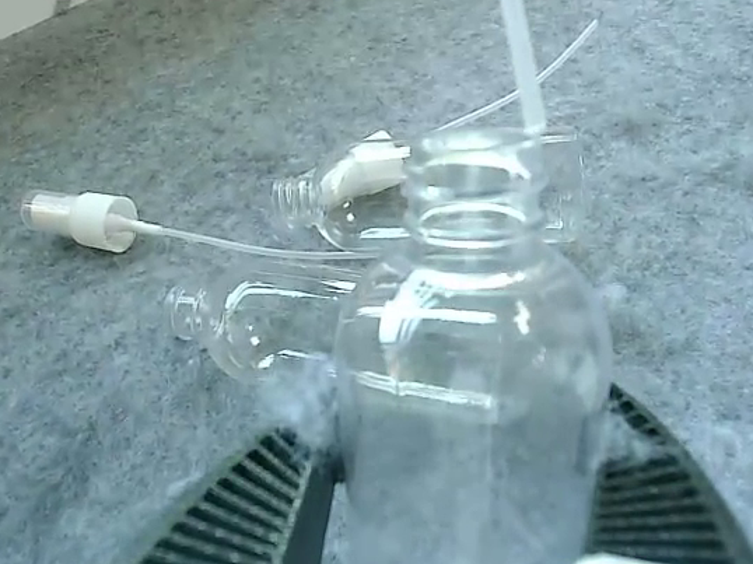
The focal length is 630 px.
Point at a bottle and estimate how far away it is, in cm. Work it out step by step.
Pixel: (268, 316)
Opposite edges: (181, 339), (339, 299)
Size in the image = √((339 − 181)² + (339 − 299)²) = 163 px
Real size ≈ 5.9 cm
Depth = focal length × real size / size in the image = 630 × 5.9 / 163 = 22.8 cm
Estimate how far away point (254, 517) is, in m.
0.097
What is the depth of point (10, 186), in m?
0.297
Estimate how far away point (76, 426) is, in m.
0.212
